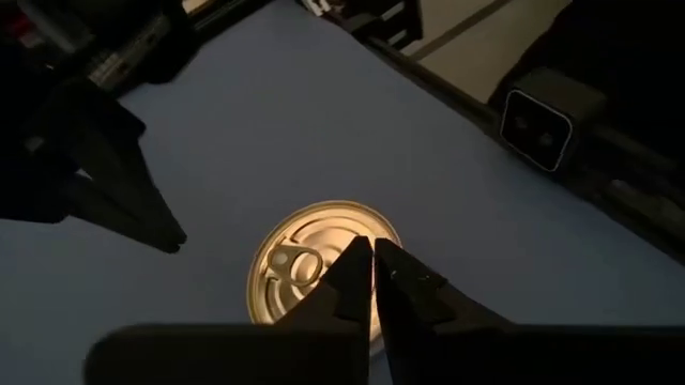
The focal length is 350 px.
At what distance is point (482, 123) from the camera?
0.832 ft

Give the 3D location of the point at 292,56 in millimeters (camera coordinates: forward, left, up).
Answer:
(374, 56, 151)

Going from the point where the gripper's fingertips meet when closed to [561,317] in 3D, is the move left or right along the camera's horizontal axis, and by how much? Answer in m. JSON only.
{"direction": "right", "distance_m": 0.100}

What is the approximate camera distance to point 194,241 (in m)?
0.28

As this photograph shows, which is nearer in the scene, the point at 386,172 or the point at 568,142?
the point at 568,142

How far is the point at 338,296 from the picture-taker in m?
0.07

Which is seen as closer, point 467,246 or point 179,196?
point 467,246

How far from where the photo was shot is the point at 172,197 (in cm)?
31.0

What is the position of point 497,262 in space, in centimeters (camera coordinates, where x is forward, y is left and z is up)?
(19.9, -8.8, -3.8)

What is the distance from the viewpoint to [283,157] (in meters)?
0.29

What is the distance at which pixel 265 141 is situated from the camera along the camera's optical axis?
31.3cm

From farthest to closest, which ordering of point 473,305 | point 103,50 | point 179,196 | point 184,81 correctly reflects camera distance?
point 184,81 > point 179,196 > point 103,50 > point 473,305

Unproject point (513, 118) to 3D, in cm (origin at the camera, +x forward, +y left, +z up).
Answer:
(20.9, -10.2, 4.7)

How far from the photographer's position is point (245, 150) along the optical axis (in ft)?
1.03

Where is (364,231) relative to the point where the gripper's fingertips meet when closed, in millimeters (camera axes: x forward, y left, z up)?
(77, 0, 0)

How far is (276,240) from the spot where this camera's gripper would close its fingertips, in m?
0.10

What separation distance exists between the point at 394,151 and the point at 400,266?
18.9cm

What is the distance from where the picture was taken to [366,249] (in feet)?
0.31

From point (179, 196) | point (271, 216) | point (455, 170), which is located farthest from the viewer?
point (179, 196)

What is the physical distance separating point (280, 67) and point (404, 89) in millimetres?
147

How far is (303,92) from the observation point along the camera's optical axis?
0.34 metres

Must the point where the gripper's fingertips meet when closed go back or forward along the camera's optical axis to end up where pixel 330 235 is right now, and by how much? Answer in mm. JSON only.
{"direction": "forward", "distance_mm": 82}

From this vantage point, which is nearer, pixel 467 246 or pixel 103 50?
pixel 103 50

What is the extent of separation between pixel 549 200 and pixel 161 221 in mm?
214

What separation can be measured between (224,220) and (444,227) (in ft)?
0.56

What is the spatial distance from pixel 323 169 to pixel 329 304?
8.48 inches

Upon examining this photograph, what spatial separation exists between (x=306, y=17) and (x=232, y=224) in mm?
276
